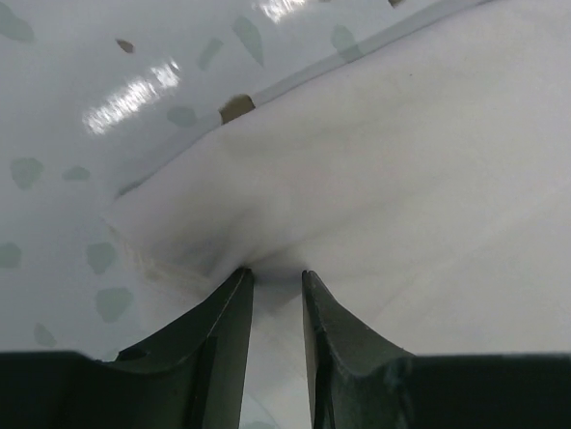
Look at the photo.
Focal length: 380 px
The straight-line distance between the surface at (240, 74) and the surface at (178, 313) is 9.8cm.
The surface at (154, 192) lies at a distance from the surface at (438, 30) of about 11.3cm.
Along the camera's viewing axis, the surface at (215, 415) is 8.1cm out.
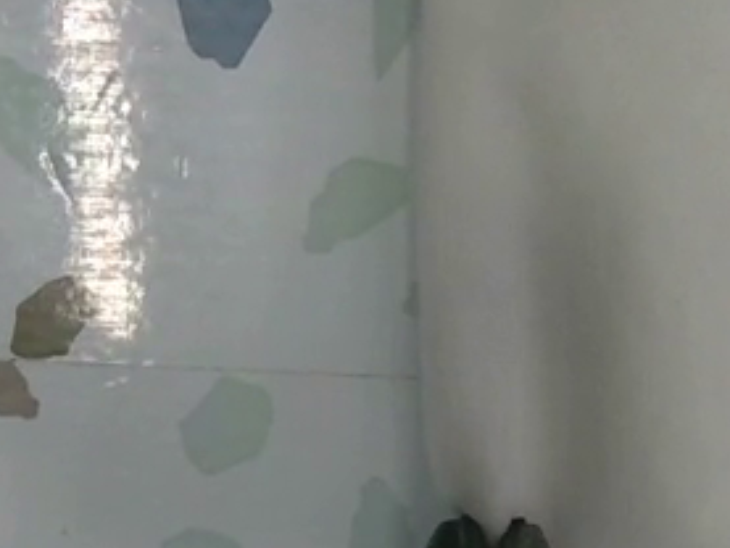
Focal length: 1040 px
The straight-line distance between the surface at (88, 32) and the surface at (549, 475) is 8.2cm.
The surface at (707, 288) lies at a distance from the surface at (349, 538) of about 6.2cm.
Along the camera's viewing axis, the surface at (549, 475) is 14.2cm out.
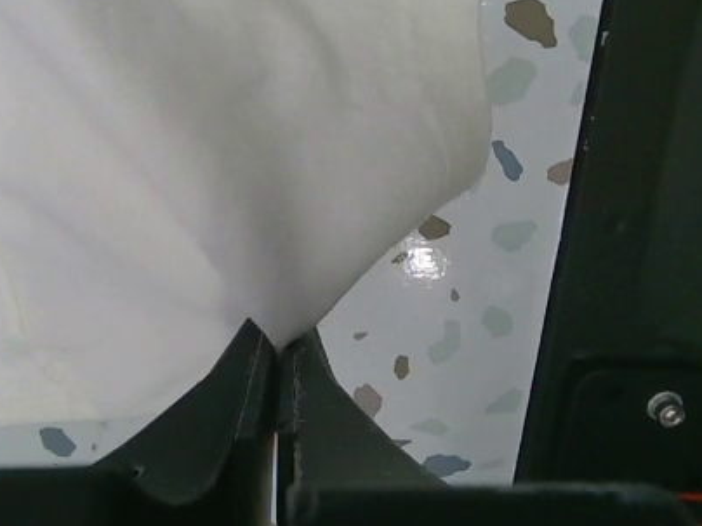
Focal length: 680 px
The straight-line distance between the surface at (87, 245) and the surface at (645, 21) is 20.3cm.
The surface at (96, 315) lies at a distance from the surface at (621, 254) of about 19.2cm.
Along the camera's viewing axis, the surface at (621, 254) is 24.6cm out.
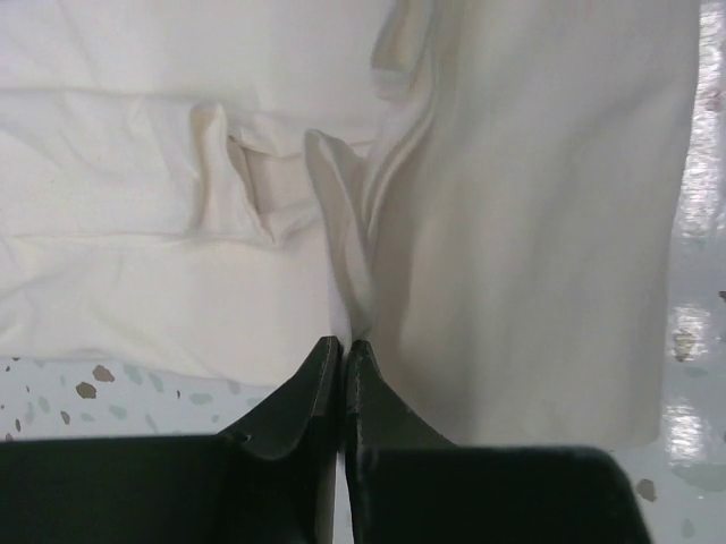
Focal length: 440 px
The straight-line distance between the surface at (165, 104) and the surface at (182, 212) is 6.4cm.
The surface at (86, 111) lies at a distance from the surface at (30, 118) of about 5.6cm.
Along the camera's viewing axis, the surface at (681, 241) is 17.7cm out.
